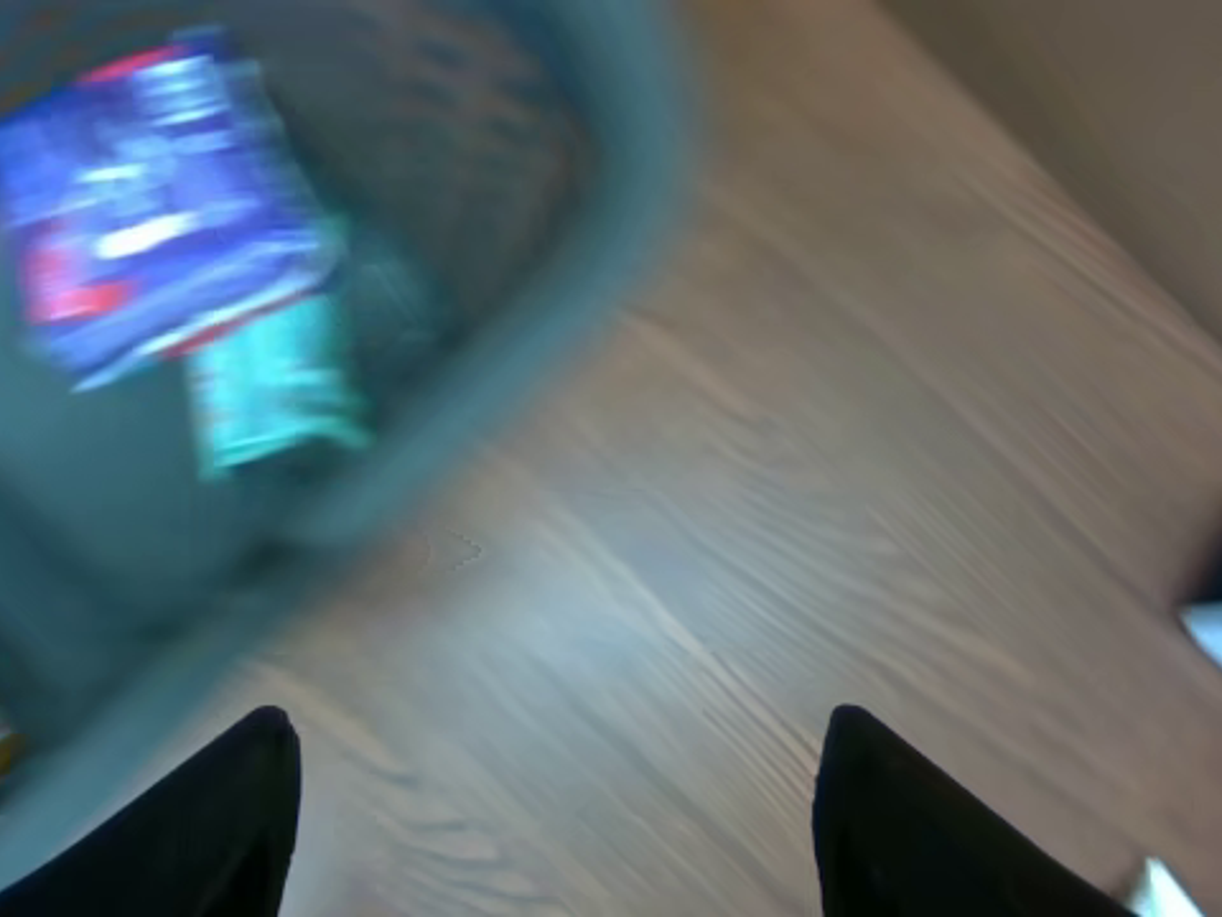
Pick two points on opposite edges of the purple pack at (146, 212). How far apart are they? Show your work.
Real size ≈ 12.8 cm
Endpoints: (84, 78), (205, 339)
Apparent size = √((205 - 84)² + (339 - 78)²) = 288 px
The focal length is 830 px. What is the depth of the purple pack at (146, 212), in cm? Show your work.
Distance from the camera = focal length × real size / apparent size = 830 × 12.8 / 288 = 36.9 cm
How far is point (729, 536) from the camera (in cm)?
48.3
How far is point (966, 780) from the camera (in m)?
0.488
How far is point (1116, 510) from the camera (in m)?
0.517
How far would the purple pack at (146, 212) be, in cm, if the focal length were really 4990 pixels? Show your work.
Distance from the camera = focal length × real size / apparent size = 4990 × 12.8 / 288 = 221.8 cm
